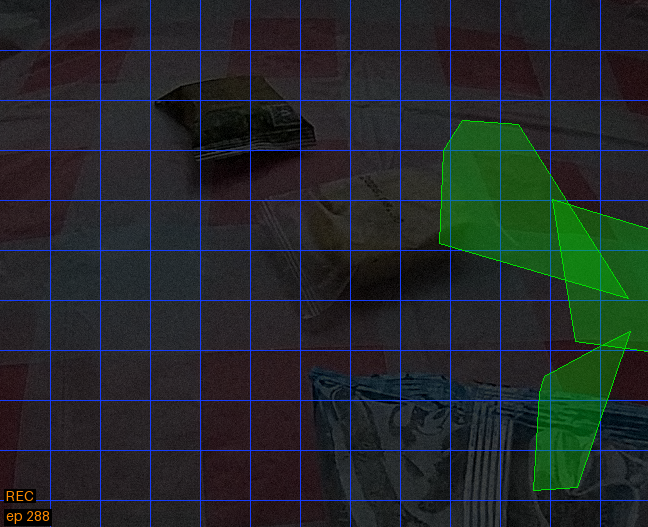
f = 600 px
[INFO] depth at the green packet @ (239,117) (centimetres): 24.1
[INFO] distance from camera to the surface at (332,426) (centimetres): 11.4
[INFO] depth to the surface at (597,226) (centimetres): 24.4
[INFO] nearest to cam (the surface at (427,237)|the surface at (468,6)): surface at (427,237)
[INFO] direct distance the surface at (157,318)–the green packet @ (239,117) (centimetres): 9.5
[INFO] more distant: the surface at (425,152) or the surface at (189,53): surface at (189,53)
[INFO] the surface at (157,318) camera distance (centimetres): 18.7
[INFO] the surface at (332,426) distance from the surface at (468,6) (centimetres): 31.0
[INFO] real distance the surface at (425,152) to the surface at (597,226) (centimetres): 8.2
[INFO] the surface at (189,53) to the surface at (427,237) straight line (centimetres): 18.3
